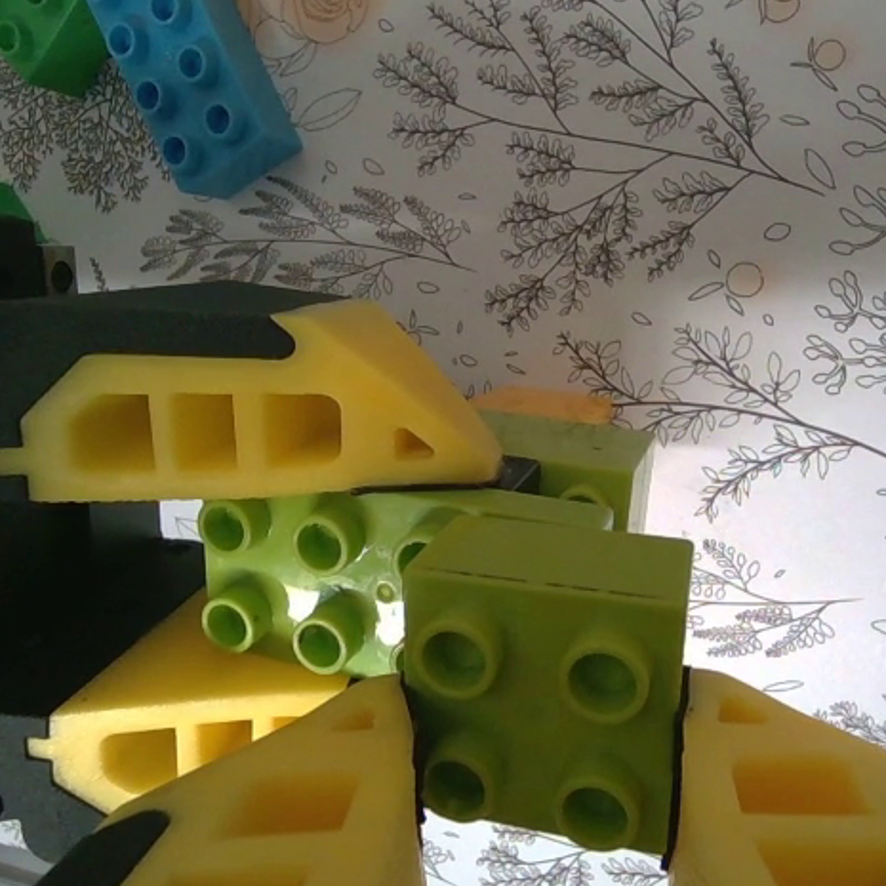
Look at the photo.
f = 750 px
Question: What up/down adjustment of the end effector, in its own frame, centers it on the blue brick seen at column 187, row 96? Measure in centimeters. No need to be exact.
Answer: up by 7 cm

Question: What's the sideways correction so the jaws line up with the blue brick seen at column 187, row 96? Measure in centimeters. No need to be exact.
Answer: left by 9 cm

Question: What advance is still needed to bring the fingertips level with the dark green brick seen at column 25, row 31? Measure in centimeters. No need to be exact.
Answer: 17 cm

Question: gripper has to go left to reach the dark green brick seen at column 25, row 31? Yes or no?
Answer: yes

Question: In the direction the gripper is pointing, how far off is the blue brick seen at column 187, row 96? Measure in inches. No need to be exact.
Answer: 6 in

